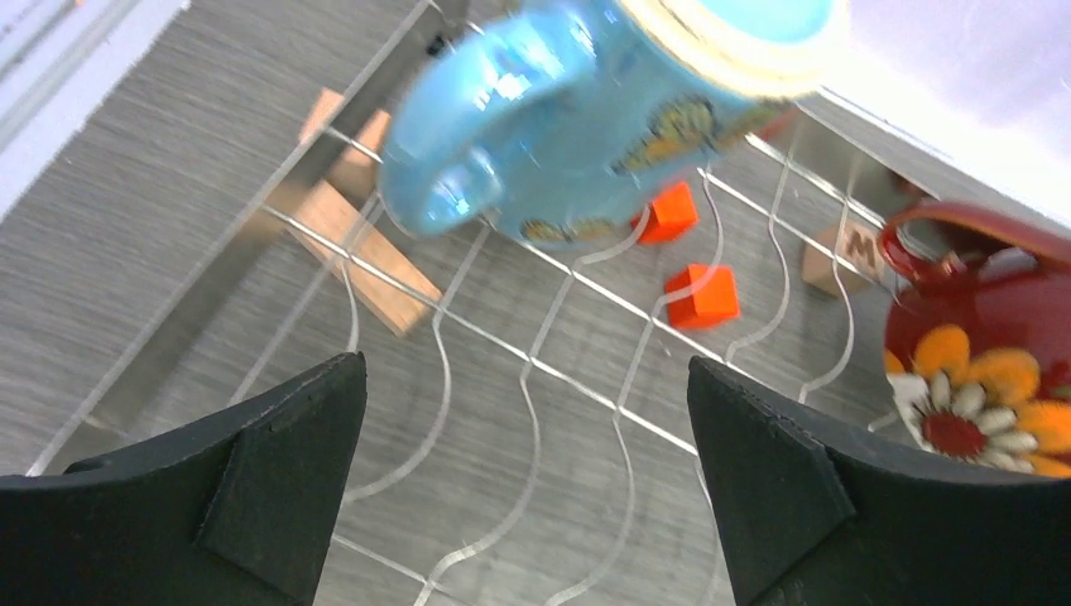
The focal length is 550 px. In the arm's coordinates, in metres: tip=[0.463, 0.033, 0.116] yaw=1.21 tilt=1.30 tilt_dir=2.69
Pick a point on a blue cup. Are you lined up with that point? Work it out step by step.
Blue cup: pixel (594, 114)
Where the gripper would land if it went straight down: (462, 433)
Gap right in the image ≈ 0.006 m
Gap up in the image ≈ 0.058 m
Image right, in the arm's axes = (cos(yaw), sin(yaw)) = (cos(1.21), sin(1.21)) = (0.353, 0.936)
Image up, in the arm's axes = (-sin(yaw), cos(yaw)) = (-0.936, 0.353)
Move = gap right * image right + gap up * image up = 0.006 * (0.353, 0.936) + 0.058 * (-0.936, 0.353) = (-0.052, 0.026) m
New position = tip + move = (0.463, 0.033) + (-0.052, 0.026) = (0.411, 0.059) m
Length of the move = sqrt((-0.052)^2 + 0.026^2) = 0.058 m
Lined up (within 0.02 m)? 0.058 >= 0.02, so no
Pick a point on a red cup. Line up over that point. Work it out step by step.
Red cup: pixel (980, 336)
Where the gripper would land if it went straight down: (462, 433)
Gap right in the image ≈ 0.184 m
Gap up in the image ≈ 0.030 m
Image right, in the arm's axes = (cos(yaw), sin(yaw)) = (cos(1.21), sin(1.21)) = (0.353, 0.936)
Image up, in the arm's axes = (-sin(yaw), cos(yaw)) = (-0.936, 0.353)
Move = gap right * image right + gap up * image up = 0.184 * (0.353, 0.936) + 0.030 * (-0.936, 0.353) = (0.037, 0.183) m
New position = tip + move = (0.463, 0.033) + (0.037, 0.183) = (0.500, 0.216) m
Length of the move = sqrt(0.037^2 + 0.183^2) = 0.187 m
Already lined up (within 0.02 m)? 0.187 >= 0.02, so no
